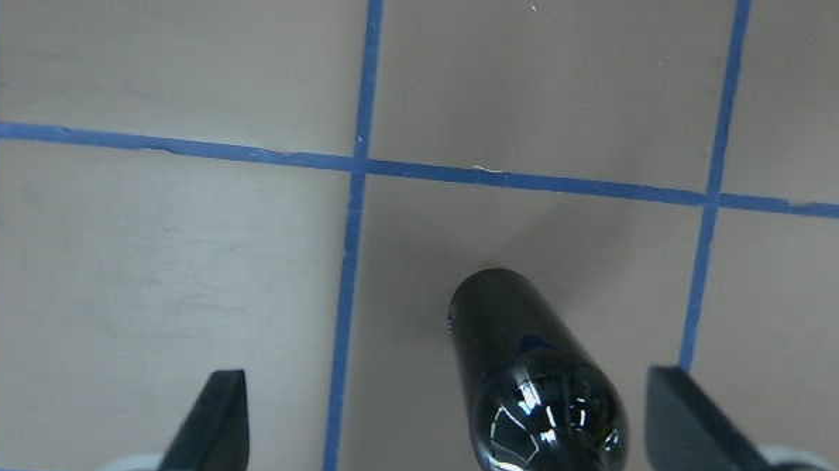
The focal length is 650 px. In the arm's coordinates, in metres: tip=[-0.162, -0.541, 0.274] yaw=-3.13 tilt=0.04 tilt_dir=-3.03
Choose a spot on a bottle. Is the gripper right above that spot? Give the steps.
Bottle: pixel (546, 413)
Where the gripper would land: (394, 192)
Offset right in the image ≈ 0.059 m
Offset up in the image ≈ -0.072 m
Image right, in the arm's axes = (cos(yaw), sin(yaw)) = (cos(-3.13), sin(-3.13)) = (-1.000, -0.012)
Image up, in the arm's axes = (-sin(yaw), cos(yaw)) = (0.012, -1.000)
Move = offset right * image right + offset up * image up = 0.059 * (-1.000, -0.012) + (-0.072) * (0.012, -1.000) = (-0.060, 0.071) m
Goal = tip + move = (-0.162, -0.541) + (-0.060, 0.071) = (-0.222, -0.470) m
Distance to move = sqrt((-0.060)^2 + 0.071^2) = 0.093 m
Lined up (within 0.02 m)? 0.093 >= 0.02, so no
